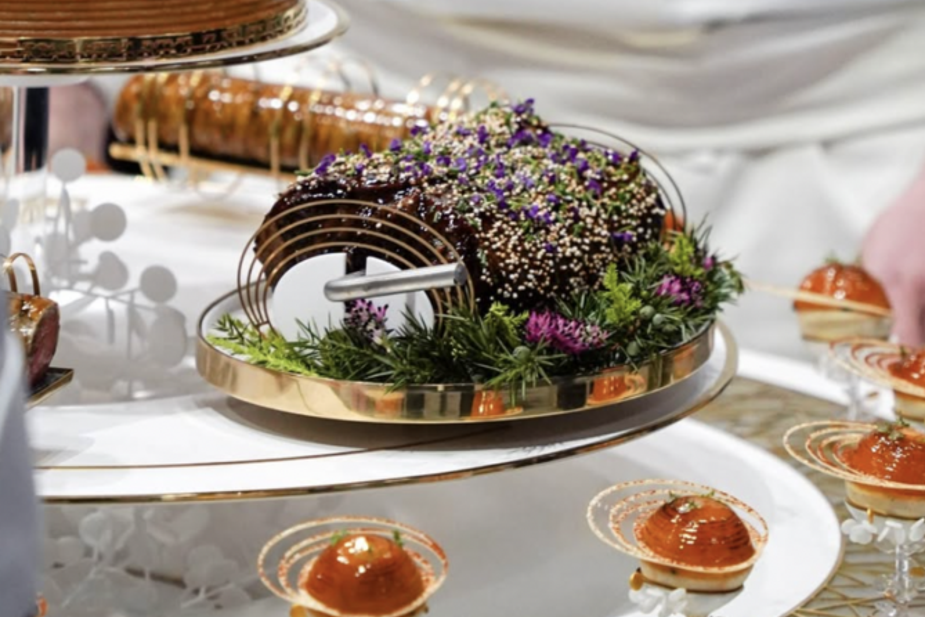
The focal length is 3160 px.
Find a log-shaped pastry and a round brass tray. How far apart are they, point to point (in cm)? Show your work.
Log-shaped pastry: at (255, 118), depth ≈ 191.3 cm
Round brass tray: at (430, 393), depth ≈ 149.2 cm
Gap across the image ≈ 18.5 cm
Depth gap = 191.3 - 149.2 = 42.1 cm
Straight-line distance = √(gap across the image² + depth gap²) = √(18.5² + 42.1²) = 46.0 cm
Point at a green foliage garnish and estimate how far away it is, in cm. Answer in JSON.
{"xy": [512, 335], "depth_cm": 151.0}
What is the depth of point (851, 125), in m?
2.110
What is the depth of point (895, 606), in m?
1.520
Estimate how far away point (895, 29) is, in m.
2.114
